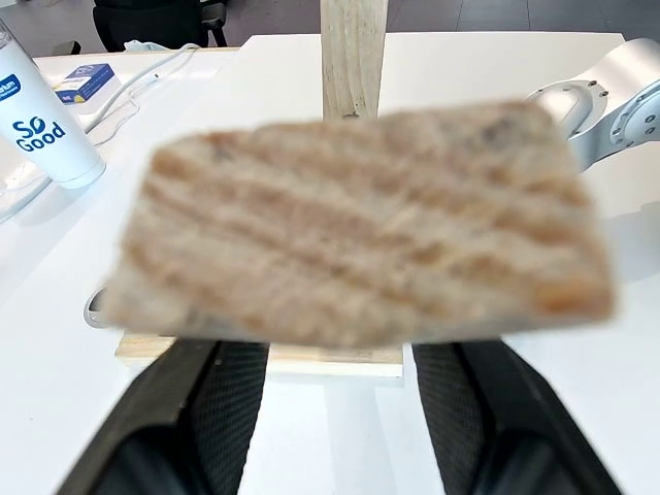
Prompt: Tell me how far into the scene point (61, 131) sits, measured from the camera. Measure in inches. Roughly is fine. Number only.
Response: 16

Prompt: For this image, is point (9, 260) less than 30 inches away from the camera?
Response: Yes.

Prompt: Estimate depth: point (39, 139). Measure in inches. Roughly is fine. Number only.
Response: 15

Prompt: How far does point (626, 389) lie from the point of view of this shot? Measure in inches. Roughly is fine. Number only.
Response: 9

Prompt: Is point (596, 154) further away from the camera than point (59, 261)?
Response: No.

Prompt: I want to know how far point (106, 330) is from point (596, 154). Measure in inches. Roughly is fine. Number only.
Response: 17

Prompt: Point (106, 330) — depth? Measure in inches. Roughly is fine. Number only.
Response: 11

